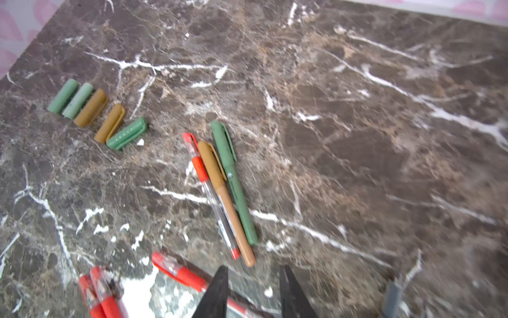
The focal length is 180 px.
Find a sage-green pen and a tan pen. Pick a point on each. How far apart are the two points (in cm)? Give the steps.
Sage-green pen: at (221, 135), depth ≈ 21.2 cm
Tan pen: at (209, 155), depth ≈ 20.8 cm
Offset across the image ≈ 2.6 cm
Depth offset = 21.2 − 20.8 = 0.4 cm
Total distance = √(offset across the image² + depth offset²) = √(2.6² + 0.4²) = 2.6 cm
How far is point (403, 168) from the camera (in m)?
0.18
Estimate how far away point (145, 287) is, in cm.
19.3
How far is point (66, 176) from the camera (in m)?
0.25
